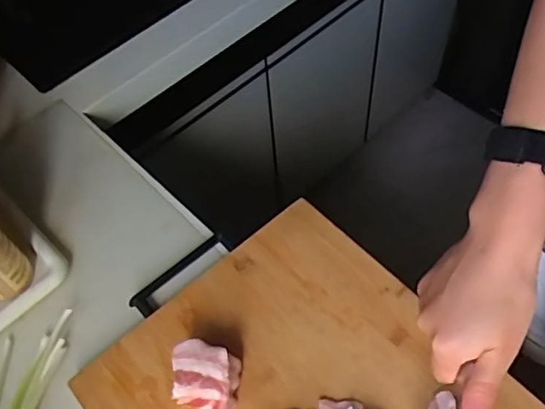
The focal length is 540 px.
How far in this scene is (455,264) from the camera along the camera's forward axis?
0.389m

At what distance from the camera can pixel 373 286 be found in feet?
1.762

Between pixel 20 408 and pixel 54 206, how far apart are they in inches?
9.38

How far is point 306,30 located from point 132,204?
60.3 cm

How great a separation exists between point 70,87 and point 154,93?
0.378 ft

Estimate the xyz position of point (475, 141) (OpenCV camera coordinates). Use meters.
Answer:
(0.665, -0.206, 1.783)

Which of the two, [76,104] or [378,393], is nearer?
[378,393]

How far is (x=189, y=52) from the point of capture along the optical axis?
811 mm

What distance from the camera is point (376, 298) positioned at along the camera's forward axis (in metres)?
0.529

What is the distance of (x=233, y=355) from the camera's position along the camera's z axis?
1.642 ft

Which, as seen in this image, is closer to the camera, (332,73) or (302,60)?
(302,60)

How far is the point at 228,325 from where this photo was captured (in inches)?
20.48

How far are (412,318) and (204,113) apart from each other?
0.621 m

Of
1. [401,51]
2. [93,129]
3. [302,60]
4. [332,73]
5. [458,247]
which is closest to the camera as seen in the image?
[458,247]

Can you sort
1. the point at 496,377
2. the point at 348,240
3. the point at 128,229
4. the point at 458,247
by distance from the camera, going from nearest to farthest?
the point at 496,377
the point at 458,247
the point at 348,240
the point at 128,229

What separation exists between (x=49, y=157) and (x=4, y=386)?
0.930 ft

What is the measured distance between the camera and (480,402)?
1.137ft

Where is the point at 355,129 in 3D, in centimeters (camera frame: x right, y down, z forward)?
(24.7, -22.2, 161.9)

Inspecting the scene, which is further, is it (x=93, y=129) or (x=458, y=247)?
(x=93, y=129)

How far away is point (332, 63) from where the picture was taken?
1280 mm

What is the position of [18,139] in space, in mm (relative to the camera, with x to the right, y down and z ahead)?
(-321, -82, 691)

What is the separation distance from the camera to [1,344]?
1.773 ft

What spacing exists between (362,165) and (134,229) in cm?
109.6
